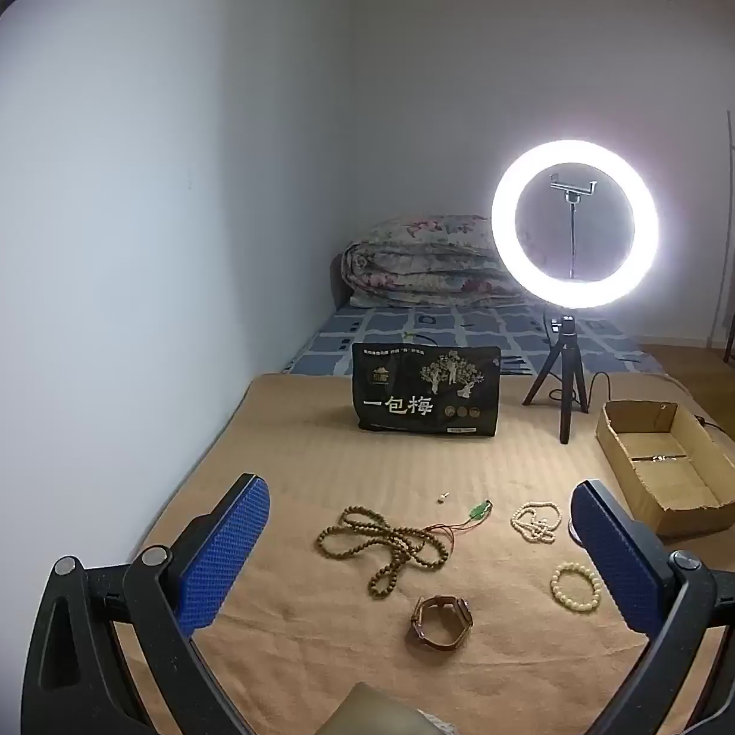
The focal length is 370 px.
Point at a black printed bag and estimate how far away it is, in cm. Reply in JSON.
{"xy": [413, 388], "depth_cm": 58.5}
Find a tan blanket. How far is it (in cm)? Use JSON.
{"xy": [297, 632], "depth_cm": 28.5}
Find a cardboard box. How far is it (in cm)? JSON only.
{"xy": [678, 482], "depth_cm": 43.5}
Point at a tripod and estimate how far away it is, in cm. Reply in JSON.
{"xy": [572, 366], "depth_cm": 56.8}
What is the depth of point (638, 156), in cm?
139.6
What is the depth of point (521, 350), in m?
0.950
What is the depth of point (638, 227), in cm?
44.7
